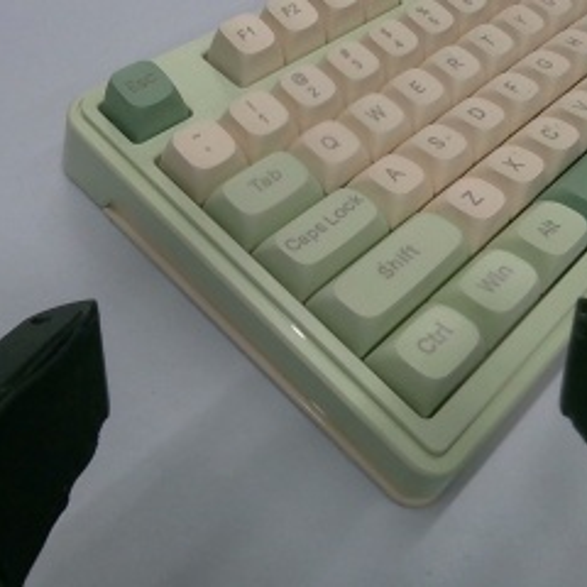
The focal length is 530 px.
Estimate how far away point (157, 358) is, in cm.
14.1
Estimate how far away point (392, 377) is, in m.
0.11
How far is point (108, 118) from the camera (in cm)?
15.0
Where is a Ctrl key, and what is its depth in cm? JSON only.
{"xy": [431, 338], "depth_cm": 11.5}
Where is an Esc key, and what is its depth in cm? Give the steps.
Location: (143, 101)
Edges: (118, 128), (167, 79)
Size in the image = √((167 - 118)² + (128 - 79)²) = 69 px
Actual size ≈ 1.9 cm
Distance from the camera = focal length · actual size / size in the image = 530 · 1.9 / 69 = 14.6 cm
